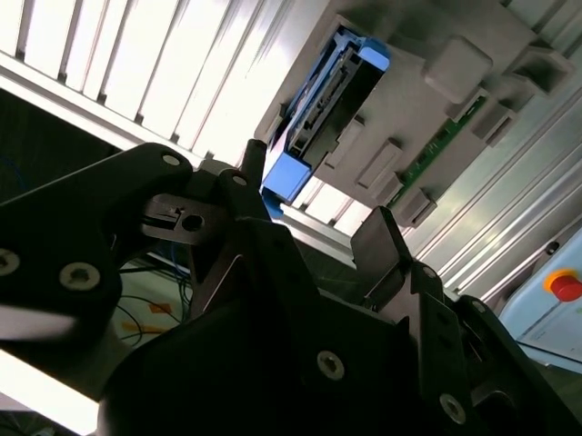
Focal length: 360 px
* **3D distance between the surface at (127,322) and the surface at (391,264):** 1600mm
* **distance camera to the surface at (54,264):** 62mm
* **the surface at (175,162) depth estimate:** 105mm
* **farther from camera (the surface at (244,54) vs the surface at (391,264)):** The surface at (244,54)
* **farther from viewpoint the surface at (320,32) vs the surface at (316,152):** The surface at (320,32)
